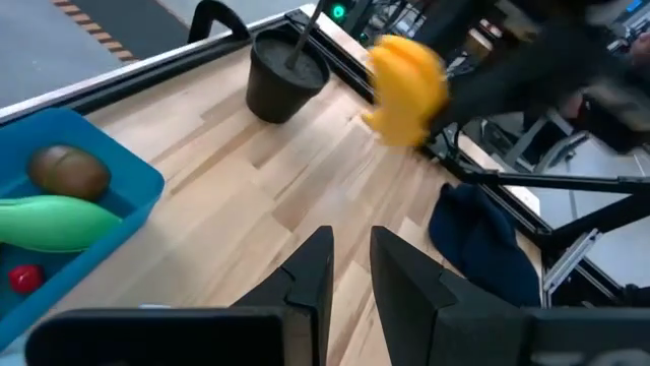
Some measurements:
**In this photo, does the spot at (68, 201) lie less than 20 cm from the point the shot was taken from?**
no

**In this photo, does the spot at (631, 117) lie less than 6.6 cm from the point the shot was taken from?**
no

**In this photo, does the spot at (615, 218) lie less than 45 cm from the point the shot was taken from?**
no

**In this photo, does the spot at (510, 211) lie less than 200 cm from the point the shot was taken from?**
yes

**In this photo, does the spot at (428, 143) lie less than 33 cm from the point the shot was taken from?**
no

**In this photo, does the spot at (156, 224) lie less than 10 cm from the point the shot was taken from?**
no

